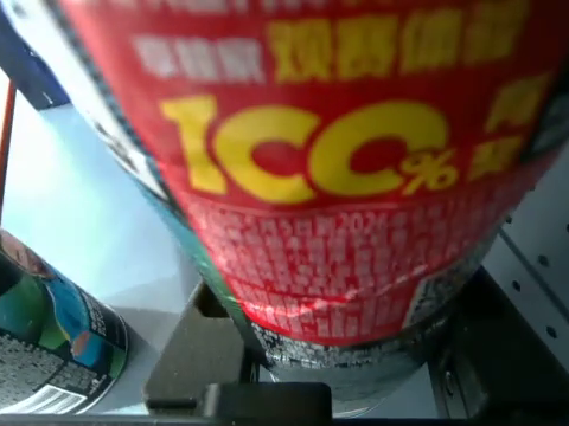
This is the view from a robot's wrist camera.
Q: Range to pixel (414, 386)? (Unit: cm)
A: 19.7 centimetres
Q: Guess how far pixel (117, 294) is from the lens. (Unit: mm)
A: 244 millimetres
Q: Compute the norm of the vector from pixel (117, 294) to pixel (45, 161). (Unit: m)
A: 0.155 metres
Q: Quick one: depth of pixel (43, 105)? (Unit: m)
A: 0.371 metres
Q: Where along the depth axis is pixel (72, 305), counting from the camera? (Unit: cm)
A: 18.1 centimetres
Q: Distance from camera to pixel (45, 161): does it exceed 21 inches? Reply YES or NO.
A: NO
